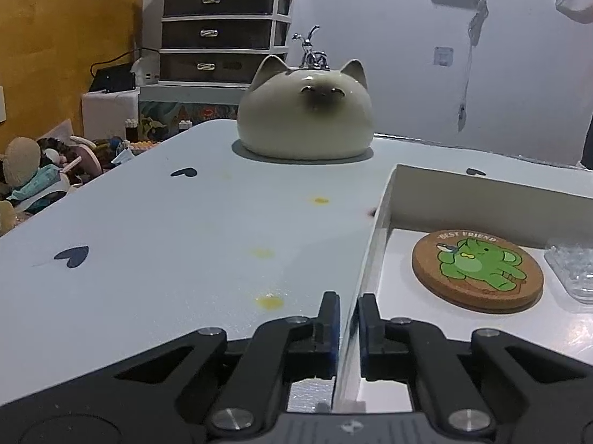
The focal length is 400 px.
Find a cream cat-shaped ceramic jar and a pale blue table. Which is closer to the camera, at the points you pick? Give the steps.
Cream cat-shaped ceramic jar: at (305, 111), depth ≈ 45.3 cm
Pale blue table: at (138, 226), depth ≈ 29.6 cm
Compare the depths: 29.6 < 45.3
Answer: pale blue table
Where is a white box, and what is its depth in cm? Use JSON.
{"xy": [540, 206], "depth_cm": 32.0}
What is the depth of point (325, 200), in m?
0.380
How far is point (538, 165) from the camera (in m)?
0.586
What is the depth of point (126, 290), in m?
0.221
